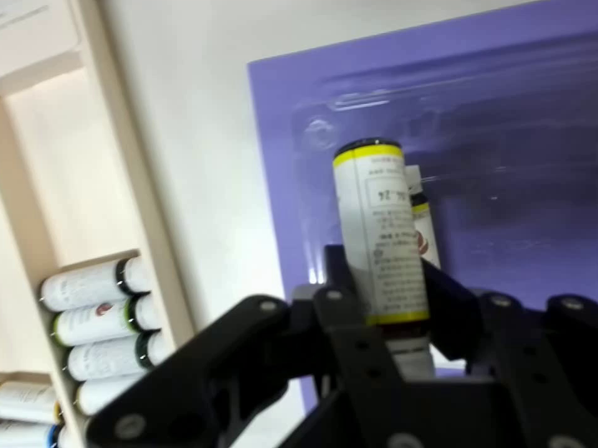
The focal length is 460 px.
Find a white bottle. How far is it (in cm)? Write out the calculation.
Location: (104, 321)
Opposite edges: (100, 304), (106, 339)
Size in pixels = √((106 − 100)² + (339 − 304)²) = 36 px
Actual size ≈ 2.2 cm
Depth = focal length × actual size / size in pixels = 460 × 2.2 / 36 = 28.1 cm
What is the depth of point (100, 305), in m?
0.28
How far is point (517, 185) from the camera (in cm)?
23.1
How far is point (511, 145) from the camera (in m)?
0.23
